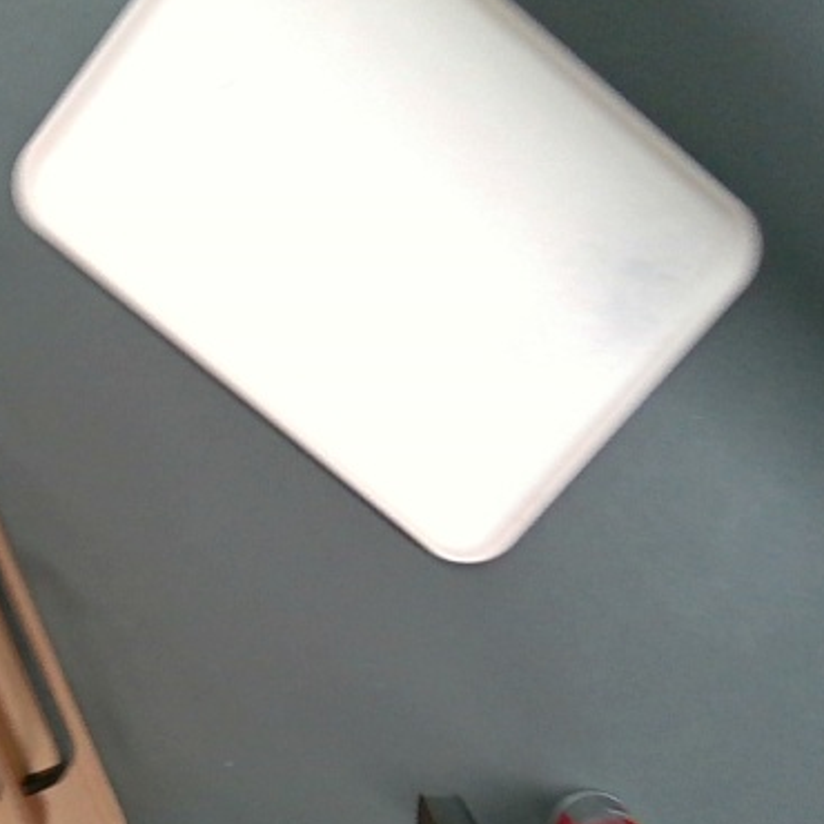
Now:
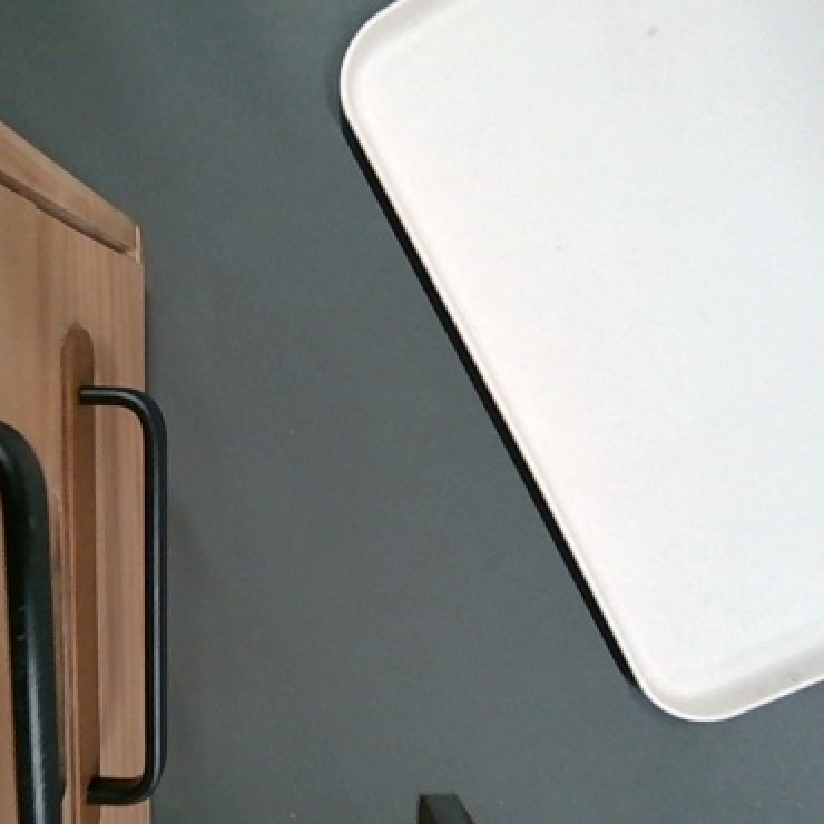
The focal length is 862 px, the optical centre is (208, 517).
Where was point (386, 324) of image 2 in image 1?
[133, 361]
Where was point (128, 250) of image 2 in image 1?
out of view
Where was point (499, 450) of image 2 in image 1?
[255, 420]
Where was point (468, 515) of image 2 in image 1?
[255, 477]
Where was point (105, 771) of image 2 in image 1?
[35, 769]
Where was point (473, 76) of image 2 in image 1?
[117, 162]
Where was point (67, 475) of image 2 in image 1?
out of view
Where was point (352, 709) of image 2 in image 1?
[236, 660]
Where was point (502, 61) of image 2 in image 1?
[132, 144]
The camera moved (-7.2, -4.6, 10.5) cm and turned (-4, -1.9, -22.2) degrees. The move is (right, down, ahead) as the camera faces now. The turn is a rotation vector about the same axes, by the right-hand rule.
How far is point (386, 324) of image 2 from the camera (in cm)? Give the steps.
Match in image 1: (133, 361)
Lens distortion: small
Corrected for the turn = (133, 361) rotated by (4, 1.9, 22.2) degrees = (237, 288)
Shift in x = 237 − 386 = -149 px
Pixels from centre = 237 − 208 = 29 px
Depth = (focal length × move right − pixels from centre × move ahead) ÷ shift = (862 × (-7.2) − 29 × 10.5) ÷ (-149) = (-6206.4 − 304.5) ÷ (-149) = -6510.9 ÷ (-149) = 43.7 cm
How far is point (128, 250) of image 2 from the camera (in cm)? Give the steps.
Match in image 1: out of view, so can't triangulate
Depth by eye ≈ 41.7 cm
